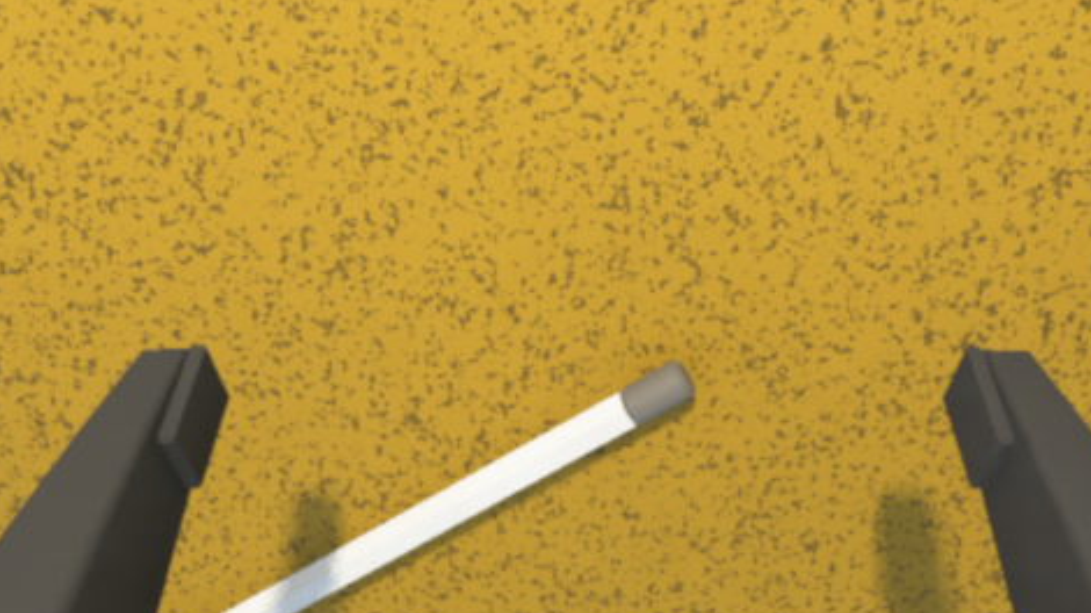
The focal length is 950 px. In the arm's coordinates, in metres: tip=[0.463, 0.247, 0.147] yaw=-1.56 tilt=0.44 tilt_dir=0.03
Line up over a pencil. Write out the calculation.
Pencil: at (451, 507)
Where the gripper would land: (590, 219)
Error right in the image ≈ -0.028 m
Error up in the image ≈ -0.059 m
Image right, in the arm's axes = (cos(yaw), sin(yaw)) = (cos(-1.56), sin(-1.56)) = (0.011, -1.000)
Image up, in the arm's axes = (-sin(yaw), cos(yaw)) = (1.000, 0.011)
Move = error right × image right + error up × image up = -0.028 × (0.011, -1.000) + (-0.059) × (1.000, 0.011) = (-0.059, 0.027) m
New position = tip + move = (0.463, 0.247) + (-0.059, 0.027) = (0.404, 0.274) m
Distance to move = √((-0.059)² + 0.027²) = 0.065 m
Lined up before the move (within 0.02 m)? 0.065 ≥ 0.02, so no
